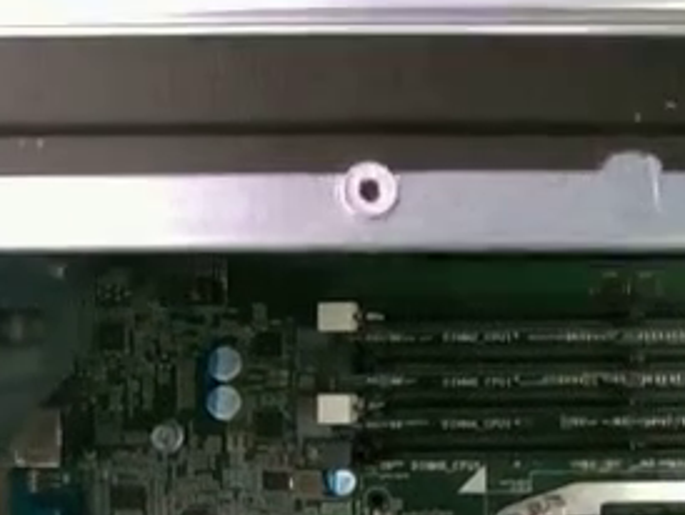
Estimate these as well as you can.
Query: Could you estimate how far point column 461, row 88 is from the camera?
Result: 8.6 centimeters.
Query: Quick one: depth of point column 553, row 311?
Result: 23.2 centimeters.
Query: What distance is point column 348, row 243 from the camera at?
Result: 8.6 centimeters.
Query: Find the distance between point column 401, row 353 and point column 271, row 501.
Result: 4.7 centimeters.
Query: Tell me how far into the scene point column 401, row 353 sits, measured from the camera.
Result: 23.0 centimeters.
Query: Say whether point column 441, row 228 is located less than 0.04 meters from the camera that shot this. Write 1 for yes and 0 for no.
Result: 0
